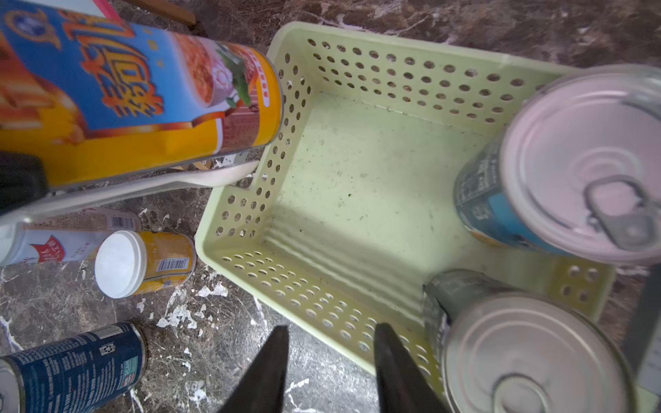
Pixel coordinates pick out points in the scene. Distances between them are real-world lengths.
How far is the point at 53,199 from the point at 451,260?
25.6 cm

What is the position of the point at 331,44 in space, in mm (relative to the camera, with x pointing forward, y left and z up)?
(200, -3, 131)

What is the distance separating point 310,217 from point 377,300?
0.109 metres

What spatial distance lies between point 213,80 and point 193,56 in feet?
0.039

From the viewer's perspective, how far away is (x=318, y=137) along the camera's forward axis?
272 millimetres

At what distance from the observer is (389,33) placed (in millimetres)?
265

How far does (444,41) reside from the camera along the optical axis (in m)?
0.245

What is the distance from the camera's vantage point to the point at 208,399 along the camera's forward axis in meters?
0.277

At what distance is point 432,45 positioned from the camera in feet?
0.536

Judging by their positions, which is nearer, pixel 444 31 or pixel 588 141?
pixel 588 141

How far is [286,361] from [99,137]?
4.23 inches

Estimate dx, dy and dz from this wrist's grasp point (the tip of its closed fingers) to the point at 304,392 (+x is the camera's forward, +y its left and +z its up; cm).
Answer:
(15.0, 2.6, -13.3)

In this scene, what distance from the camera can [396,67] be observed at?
19.1cm

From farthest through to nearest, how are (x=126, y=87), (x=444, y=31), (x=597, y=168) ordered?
(x=444, y=31) → (x=597, y=168) → (x=126, y=87)

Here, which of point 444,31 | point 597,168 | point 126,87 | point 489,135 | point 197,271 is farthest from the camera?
point 197,271

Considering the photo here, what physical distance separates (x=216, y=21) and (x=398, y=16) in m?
0.270

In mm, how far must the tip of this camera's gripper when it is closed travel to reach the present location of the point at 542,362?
101

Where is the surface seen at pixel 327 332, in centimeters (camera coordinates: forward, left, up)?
(16.7, 0.0, -8.5)

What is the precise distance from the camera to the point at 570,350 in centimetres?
10.4

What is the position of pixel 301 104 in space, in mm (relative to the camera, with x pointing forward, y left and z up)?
(255, 30, 106)

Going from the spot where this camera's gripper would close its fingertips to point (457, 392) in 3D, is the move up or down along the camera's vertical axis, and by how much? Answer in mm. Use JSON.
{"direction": "down", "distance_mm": 35}

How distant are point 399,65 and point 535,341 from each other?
0.189 meters

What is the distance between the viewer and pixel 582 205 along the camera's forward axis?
109mm

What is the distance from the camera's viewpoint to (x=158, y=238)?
268 mm

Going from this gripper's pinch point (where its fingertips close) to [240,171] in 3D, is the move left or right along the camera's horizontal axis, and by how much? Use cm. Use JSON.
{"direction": "left", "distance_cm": 5.7}

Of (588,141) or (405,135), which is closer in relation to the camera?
(588,141)

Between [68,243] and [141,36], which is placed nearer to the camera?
[141,36]
